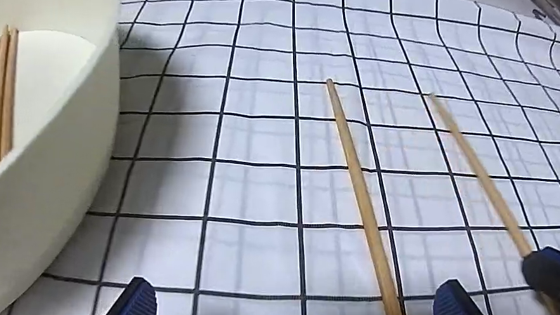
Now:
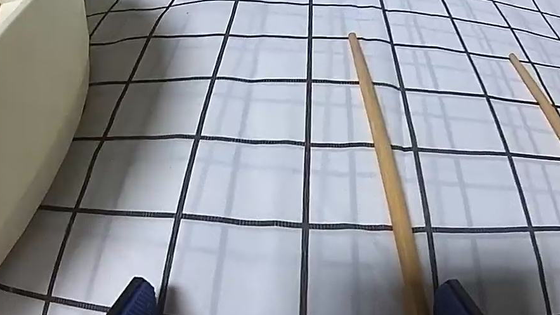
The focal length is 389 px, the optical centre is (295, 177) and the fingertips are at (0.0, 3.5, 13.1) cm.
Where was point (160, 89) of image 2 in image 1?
[177, 120]
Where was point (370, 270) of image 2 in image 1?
[348, 256]
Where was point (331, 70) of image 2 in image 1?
[313, 109]
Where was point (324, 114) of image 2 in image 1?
[309, 144]
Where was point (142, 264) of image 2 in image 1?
[181, 254]
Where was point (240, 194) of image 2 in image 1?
[250, 203]
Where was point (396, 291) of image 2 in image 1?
[368, 271]
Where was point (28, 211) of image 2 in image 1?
[81, 214]
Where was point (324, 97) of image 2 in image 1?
[308, 130]
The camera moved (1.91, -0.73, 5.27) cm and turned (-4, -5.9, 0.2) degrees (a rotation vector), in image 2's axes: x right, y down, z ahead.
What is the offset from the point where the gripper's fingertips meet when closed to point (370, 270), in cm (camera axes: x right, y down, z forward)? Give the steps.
In image 1: (348, 256)
Lens distortion: small
Corrected for the turn = (348, 256) rotated by (4, 5.9, -0.2) degrees = (389, 229)
Shift in y = 229 - 270 = -41 px
Pixels from centre = 229 - 177 = 52 px
Depth = (focal length * move down - pixels from centre * move ahead) / shift = (389 * (-0.73) - 52 * 5.27) / (-41) = (-283.97 - 274.04) / (-41) = -558.01 / (-41) = 13.6 cm
Right of the camera ≈ 2.7 cm
Down from the camera ≈ 3.4 cm
From the fingertips = (right, down, depth) - fingertips = (2.7, 3.4, 13.6) - (0.0, 3.5, 13.1) = (2.7, -0.1, 0.5) cm
Between the fingers? maybe
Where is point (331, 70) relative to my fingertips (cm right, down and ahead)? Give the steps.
In image 1: (313, 109)
Lens distortion: small
Corrected for the turn = (313, 109) rotated by (4, 5.9, -0.2) degrees = (354, 80)
Shift in x = 354 - 331 = 23 px
Pixels from centre = 354 - 295 = 59 px
Depth = (focal length * move right - pixels from centre * move ahead) / shift = (389 * 1.91 - 59 * 5.27) / 23 = (742.99 - 310.93) / 23 = 432.06 / 23 = 18.8 cm
Right of the camera = (x - centre x) * depth / focal length = (331 - 295) * 18.8 / 389 = 1.7 cm
Down from the camera = (y - centre y) * depth / focal length = (70 - 177) * 18.8 / 389 = -5.2 cm
From the fingertips = (right, down, depth) - fingertips = (1.7, -5.2, 18.8) - (0.0, 3.5, 13.1) = (1.7, -8.7, 5.7) cm
Between the fingers? no
